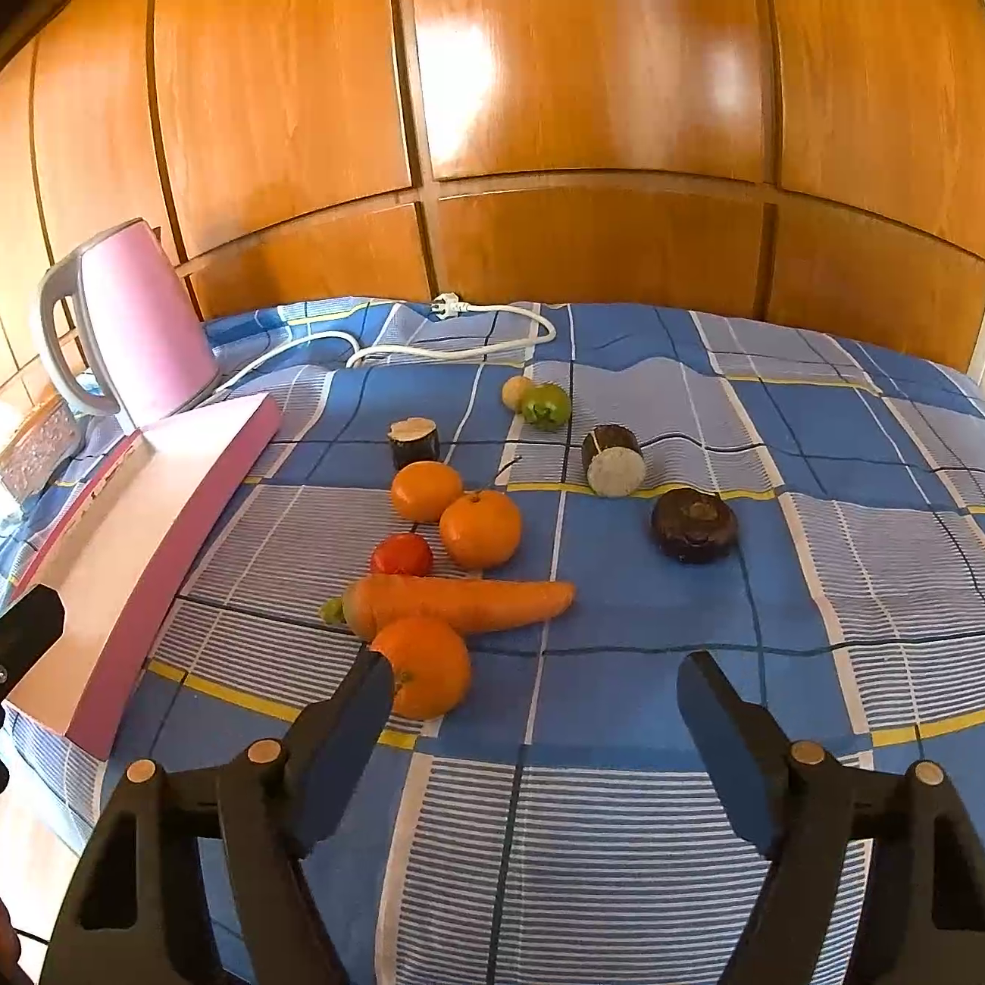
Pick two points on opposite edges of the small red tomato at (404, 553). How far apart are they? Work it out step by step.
True span ≈ 2.8 cm
Endpoints: (372, 551), (431, 555)
Span in pixels = √((431 - 372)² + (555 - 551)²) = 59 px
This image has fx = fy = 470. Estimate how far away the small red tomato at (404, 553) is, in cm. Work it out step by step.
Depth = focal length · true span / span in pixels = 470 · 2.8 / 59 = 22.3 cm
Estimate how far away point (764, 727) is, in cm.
7.5
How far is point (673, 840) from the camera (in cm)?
12.5
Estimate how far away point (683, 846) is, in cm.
12.4
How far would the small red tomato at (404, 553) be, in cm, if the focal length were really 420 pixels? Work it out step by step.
Depth = focal length · true span / span in pixels = 420 · 2.8 / 59 = 19.9 cm
